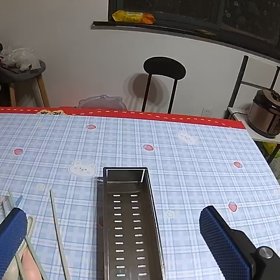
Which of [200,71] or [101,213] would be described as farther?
[200,71]

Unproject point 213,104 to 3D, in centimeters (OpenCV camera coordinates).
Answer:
(57.6, -27.3, 156.6)

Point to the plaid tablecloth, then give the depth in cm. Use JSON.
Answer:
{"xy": [182, 159], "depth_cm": 56.0}

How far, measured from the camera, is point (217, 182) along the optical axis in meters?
0.510

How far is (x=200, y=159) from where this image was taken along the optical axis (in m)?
0.571

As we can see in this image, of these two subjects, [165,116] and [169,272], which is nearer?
[169,272]

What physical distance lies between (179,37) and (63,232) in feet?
4.168

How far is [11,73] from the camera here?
37.72 inches

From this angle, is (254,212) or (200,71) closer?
(254,212)

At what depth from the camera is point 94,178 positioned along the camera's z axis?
0.472 meters

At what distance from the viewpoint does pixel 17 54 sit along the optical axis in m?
0.977

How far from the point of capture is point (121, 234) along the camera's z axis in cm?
37.4

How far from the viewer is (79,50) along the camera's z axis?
1225 mm

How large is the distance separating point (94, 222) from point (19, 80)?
97.3 cm

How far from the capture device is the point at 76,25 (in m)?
1.127

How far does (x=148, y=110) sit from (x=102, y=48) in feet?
1.774

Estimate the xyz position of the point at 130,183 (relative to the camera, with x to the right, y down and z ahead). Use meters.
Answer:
(-0.021, 0.098, 0.473)

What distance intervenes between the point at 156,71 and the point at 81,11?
583 millimetres
